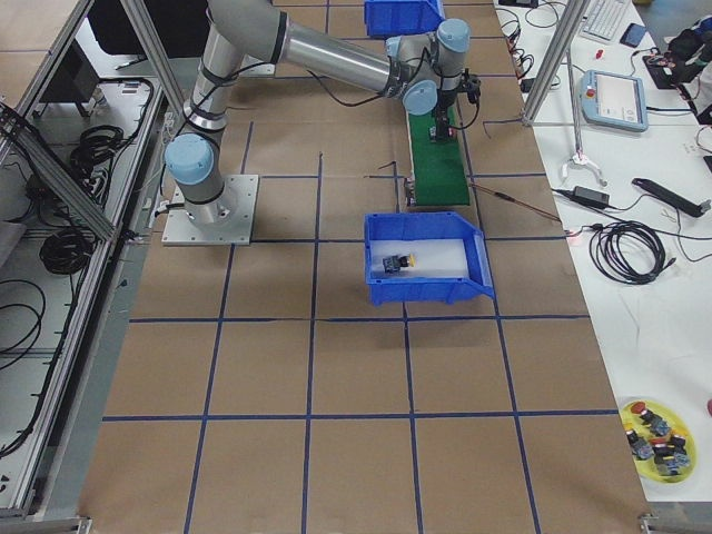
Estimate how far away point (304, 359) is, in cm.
100.9
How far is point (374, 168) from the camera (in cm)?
131.0
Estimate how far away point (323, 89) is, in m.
1.492
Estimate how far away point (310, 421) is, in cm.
94.0
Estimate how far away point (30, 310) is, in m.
1.780
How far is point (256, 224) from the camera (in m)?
1.210
